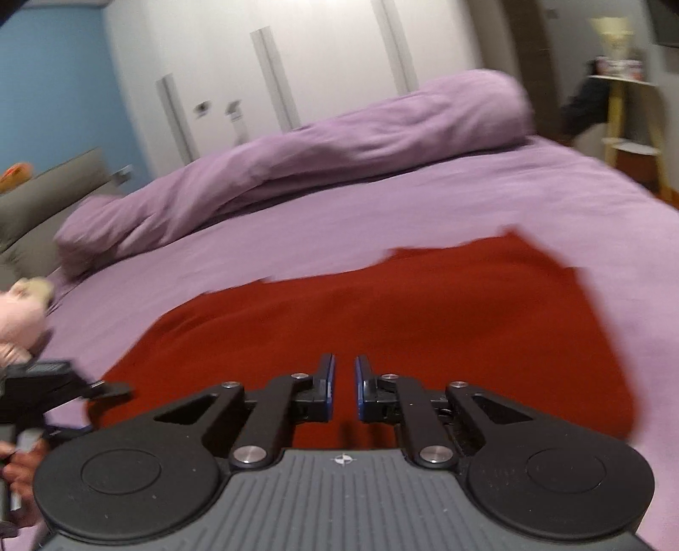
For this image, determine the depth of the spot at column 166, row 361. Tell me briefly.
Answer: 11.7 inches from the camera.
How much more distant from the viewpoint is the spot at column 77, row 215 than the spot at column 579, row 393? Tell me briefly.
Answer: I'd say 26.7 inches.
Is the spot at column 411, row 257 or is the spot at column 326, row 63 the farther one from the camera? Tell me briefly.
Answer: The spot at column 326, row 63 is further.
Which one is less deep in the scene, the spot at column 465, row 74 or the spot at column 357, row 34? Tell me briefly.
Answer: The spot at column 465, row 74 is in front.
